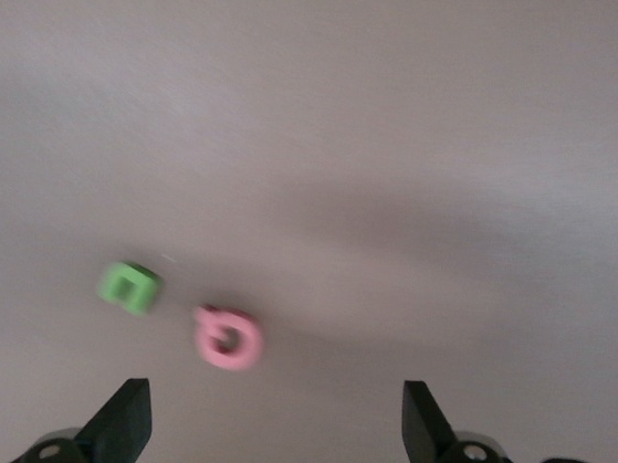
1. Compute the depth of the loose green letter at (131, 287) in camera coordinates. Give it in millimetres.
235
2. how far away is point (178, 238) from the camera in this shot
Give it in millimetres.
232
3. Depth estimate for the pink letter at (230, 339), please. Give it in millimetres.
240
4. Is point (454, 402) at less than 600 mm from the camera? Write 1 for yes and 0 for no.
1
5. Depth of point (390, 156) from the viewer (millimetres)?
224
